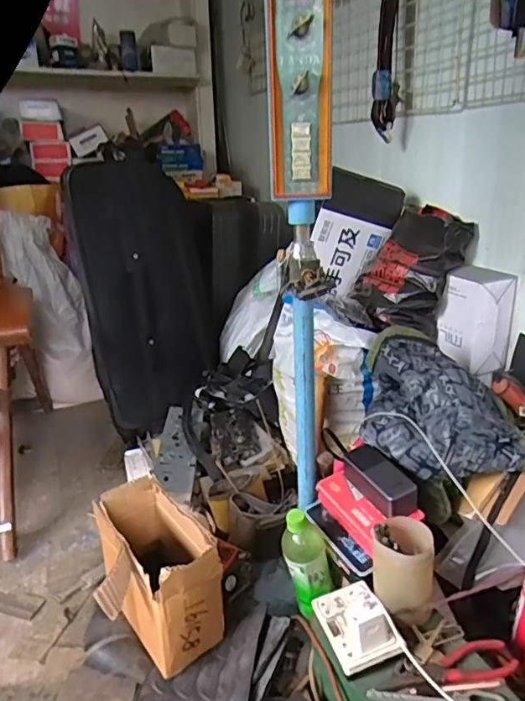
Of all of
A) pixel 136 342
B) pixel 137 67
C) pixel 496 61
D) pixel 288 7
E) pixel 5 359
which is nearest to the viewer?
pixel 288 7

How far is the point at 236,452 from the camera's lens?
1.112m

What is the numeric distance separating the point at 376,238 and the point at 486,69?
40.1cm

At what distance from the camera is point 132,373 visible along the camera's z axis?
1.245m

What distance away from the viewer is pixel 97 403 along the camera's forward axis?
1552 millimetres

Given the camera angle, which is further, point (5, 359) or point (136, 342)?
point (136, 342)

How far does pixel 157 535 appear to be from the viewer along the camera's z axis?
2.895 feet

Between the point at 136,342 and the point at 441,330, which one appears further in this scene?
the point at 136,342

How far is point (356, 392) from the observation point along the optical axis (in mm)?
1002

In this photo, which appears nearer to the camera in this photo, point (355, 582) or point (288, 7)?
point (288, 7)

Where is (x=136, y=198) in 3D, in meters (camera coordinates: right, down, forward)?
(-0.270, -0.326, 1.133)

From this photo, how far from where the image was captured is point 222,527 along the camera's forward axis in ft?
3.282

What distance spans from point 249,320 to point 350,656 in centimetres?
82.4

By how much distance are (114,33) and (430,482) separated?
1.445 metres

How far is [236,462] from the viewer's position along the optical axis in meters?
1.101

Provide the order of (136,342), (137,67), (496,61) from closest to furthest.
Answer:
(496,61) → (136,342) → (137,67)

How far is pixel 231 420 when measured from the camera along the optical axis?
1194 millimetres

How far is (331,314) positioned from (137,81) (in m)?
1.064

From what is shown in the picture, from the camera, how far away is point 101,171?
109.4 centimetres

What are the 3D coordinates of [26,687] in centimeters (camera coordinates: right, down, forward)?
(-34.1, 48.7, 79.0)

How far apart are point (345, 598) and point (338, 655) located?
76 mm

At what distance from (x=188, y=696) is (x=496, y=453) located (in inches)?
21.57

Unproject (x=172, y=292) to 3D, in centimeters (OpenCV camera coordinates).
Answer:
(-20.7, -13.3, 121.8)
